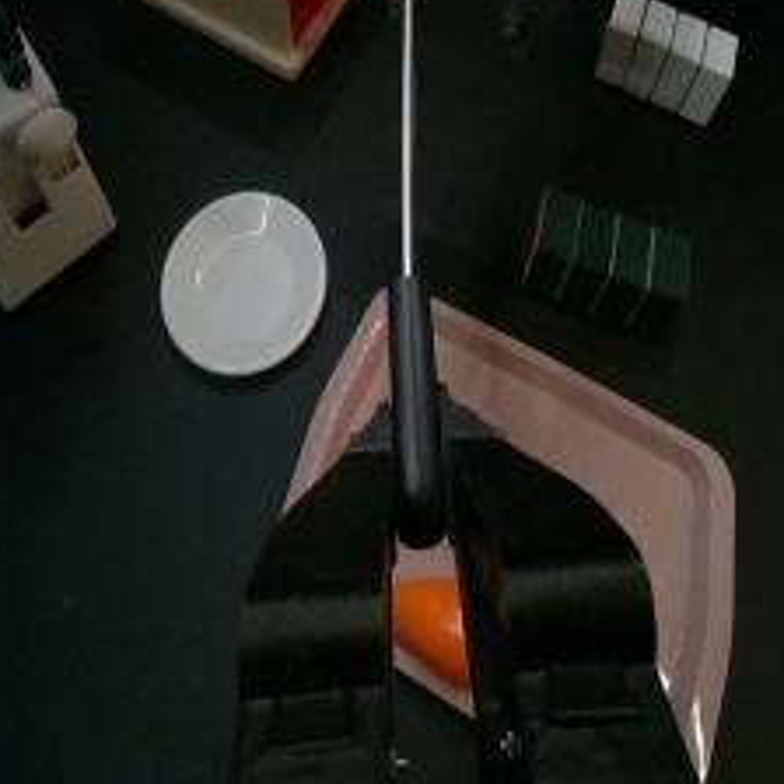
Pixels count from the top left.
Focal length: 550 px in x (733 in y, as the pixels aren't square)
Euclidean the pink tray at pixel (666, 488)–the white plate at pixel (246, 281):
25.0 cm
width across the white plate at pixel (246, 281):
9.3 cm
